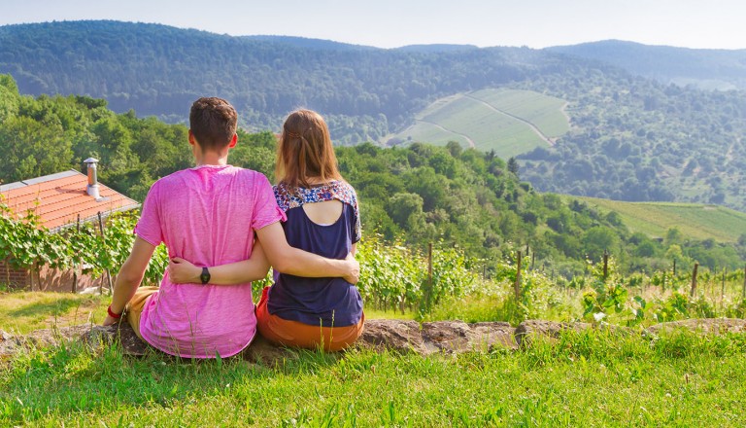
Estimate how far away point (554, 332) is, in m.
3.357
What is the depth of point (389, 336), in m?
3.152
